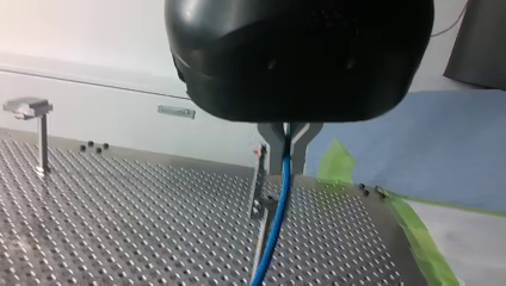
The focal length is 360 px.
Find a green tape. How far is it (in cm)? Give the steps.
Pixel: (338, 161)
Edges: (322, 159), (353, 165)
Size in pixels = √((353 − 322)² + (165 − 159)²) = 32 px
Real size ≈ 6.6 cm
Distance = focal length × real size / size in pixels = 360 × 6.6 / 32 = 74.2 cm
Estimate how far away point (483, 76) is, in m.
1.118
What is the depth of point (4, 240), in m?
0.384
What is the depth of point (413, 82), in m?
1.254
